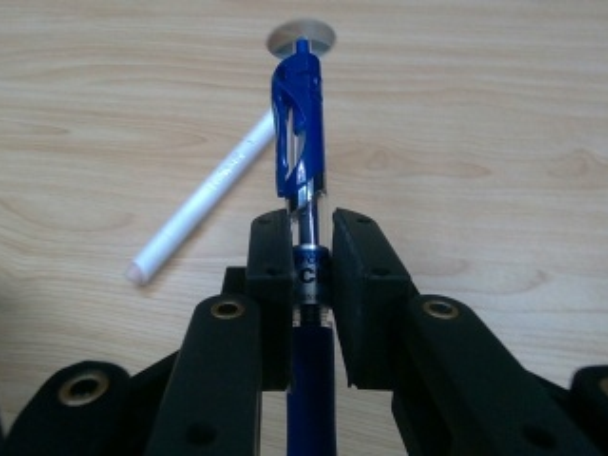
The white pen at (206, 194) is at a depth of 21.6 cm.
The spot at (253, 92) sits 27.2 cm from the camera.
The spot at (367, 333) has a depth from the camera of 8.0 cm.
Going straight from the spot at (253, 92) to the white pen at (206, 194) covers 9.3 cm.
